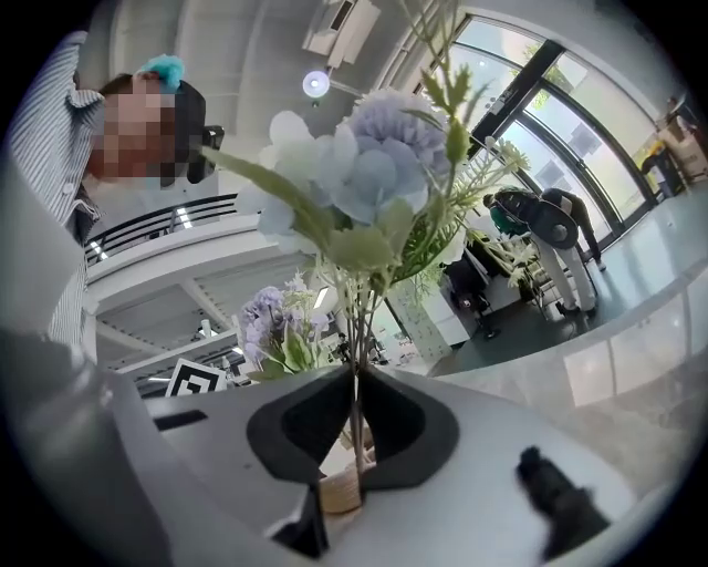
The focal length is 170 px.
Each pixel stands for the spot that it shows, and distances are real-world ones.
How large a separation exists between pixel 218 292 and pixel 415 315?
3.71 metres

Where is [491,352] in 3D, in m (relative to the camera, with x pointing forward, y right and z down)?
(1.652, 1.636, 0.844)

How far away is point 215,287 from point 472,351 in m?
4.01

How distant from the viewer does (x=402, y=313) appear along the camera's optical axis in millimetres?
3690

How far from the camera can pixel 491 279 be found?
2.13 m

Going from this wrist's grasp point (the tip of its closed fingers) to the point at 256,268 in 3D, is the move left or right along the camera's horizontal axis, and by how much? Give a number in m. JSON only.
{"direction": "left", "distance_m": 1.636}

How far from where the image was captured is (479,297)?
2.04m

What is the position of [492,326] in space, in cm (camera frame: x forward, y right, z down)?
(218.7, 211.8, 66.5)

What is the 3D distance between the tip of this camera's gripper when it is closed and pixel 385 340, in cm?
534.7

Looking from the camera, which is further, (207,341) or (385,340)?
(385,340)

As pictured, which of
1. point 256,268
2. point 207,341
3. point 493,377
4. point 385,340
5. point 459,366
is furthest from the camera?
point 385,340

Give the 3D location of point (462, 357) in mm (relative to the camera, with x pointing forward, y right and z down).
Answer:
(2104, 1527, 1069)

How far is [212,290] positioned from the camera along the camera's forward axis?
2.22 m

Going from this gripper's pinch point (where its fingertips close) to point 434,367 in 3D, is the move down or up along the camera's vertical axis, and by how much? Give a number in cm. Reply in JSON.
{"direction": "down", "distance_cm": 143.6}

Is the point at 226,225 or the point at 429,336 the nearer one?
the point at 226,225

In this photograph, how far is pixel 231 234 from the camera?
5.440 ft

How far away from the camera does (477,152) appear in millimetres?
2037

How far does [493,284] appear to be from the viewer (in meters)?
2.12

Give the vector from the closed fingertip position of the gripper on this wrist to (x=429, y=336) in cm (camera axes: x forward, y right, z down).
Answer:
(307.5, 146.0, 100.9)

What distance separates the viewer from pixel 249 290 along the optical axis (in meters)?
2.81

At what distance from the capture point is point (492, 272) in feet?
6.78

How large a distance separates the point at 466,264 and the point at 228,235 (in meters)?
3.14

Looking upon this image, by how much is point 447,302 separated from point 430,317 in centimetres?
53.4

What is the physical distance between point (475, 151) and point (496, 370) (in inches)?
134.58

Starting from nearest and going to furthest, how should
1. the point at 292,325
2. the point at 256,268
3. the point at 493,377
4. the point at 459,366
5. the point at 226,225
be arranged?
the point at 292,325, the point at 493,377, the point at 226,225, the point at 459,366, the point at 256,268

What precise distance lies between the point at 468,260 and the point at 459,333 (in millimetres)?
1249

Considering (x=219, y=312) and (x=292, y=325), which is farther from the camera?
(x=219, y=312)
